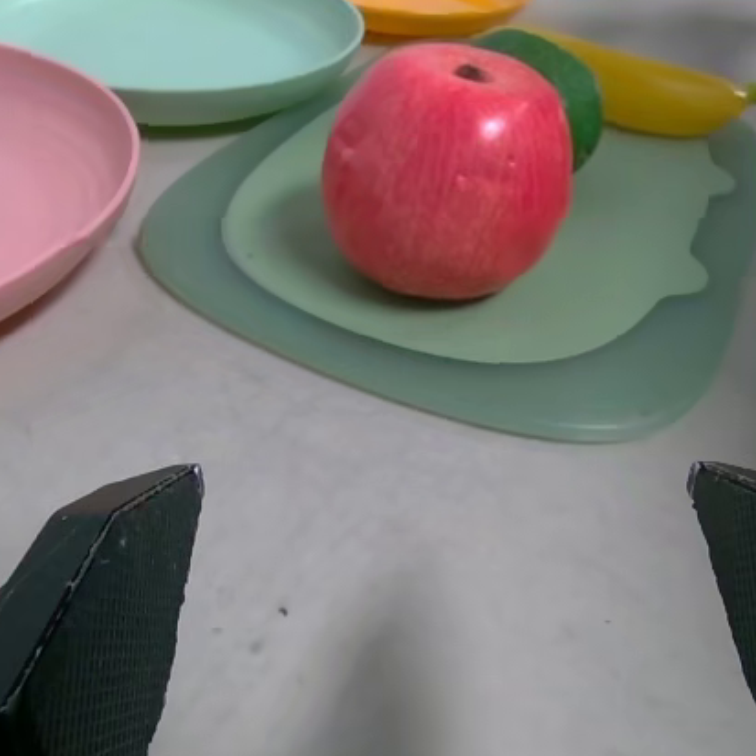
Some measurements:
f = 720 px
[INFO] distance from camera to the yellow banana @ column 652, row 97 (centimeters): 33.9
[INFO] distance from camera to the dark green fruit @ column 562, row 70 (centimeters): 27.0
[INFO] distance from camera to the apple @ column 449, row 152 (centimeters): 18.8
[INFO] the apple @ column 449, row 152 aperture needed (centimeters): 7.1
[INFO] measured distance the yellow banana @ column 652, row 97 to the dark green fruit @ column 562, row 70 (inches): 3.7
